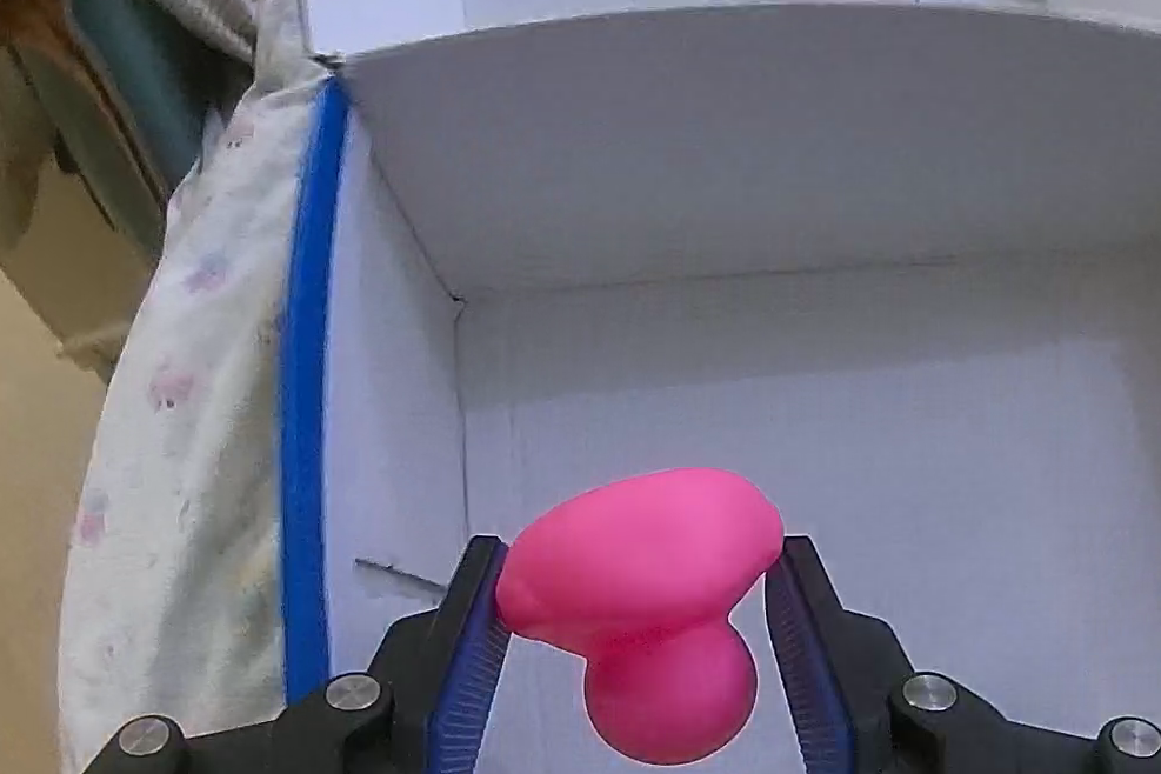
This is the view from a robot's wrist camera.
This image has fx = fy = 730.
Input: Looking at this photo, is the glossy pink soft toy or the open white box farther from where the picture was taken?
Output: the open white box
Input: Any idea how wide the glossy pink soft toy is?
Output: about 3.4 centimetres
